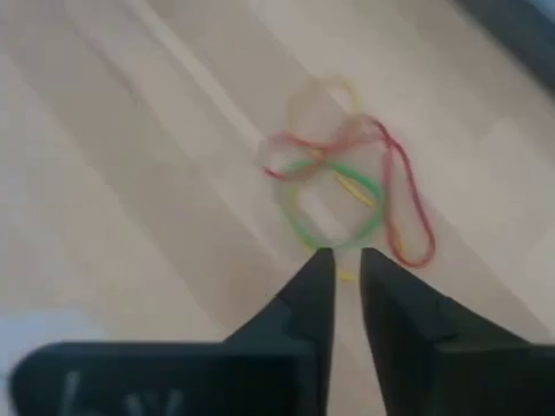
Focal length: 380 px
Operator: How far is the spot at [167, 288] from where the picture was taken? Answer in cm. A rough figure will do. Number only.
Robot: 23
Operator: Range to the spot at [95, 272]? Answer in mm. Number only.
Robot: 234
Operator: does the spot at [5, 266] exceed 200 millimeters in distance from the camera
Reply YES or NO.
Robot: YES.
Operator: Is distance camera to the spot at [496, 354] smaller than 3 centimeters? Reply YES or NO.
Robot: NO.
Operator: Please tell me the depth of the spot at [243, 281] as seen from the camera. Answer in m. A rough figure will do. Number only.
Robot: 0.22
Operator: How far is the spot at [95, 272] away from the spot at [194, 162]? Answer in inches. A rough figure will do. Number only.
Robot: 4
